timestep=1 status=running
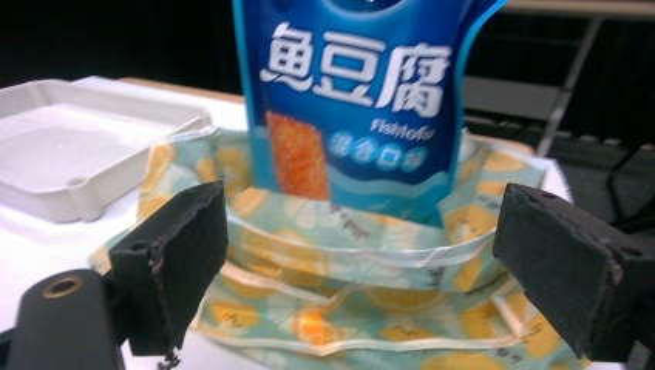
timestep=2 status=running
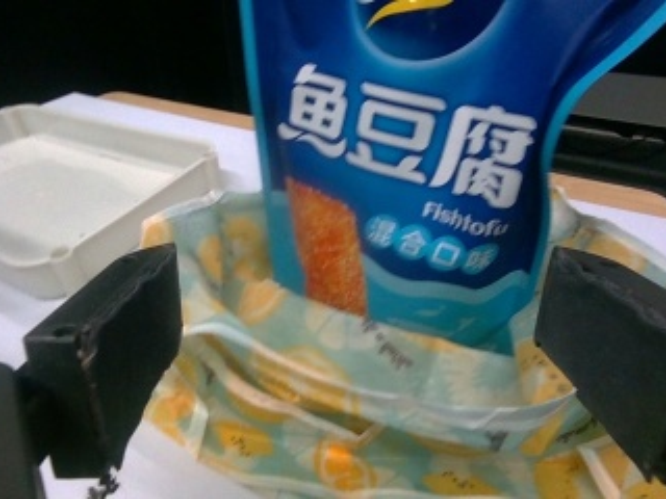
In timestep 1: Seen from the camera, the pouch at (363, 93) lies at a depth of 19.4 centimeters.
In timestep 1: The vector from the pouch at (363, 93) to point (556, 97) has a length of 166.0 centimeters.
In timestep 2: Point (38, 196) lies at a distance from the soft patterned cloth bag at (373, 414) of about 42.6 centimeters.
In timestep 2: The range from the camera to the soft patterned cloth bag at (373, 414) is 16.3 centimeters.
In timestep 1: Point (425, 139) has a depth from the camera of 18.4 centimeters.
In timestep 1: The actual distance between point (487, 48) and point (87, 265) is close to 177.1 centimeters.
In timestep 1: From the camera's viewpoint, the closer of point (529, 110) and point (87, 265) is point (87, 265).
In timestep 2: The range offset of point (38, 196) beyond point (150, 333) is 35.6 centimeters.
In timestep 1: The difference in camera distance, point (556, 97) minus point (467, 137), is 118.7 centimeters.
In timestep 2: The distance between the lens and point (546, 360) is 15.7 centimeters.
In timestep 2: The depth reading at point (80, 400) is 6.3 centimeters.
